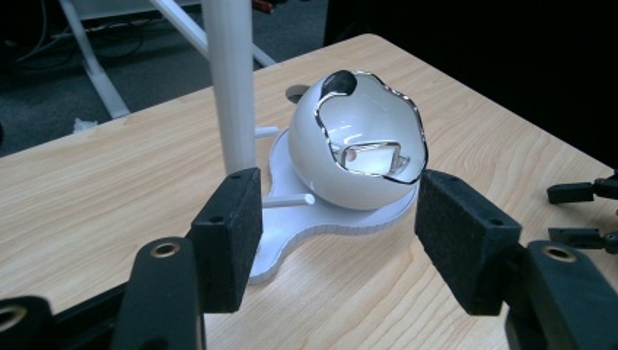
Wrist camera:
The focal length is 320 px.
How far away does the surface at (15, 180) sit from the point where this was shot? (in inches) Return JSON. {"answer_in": 12.1}
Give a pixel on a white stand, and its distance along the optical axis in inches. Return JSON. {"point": [321, 225], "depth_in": 11.8}
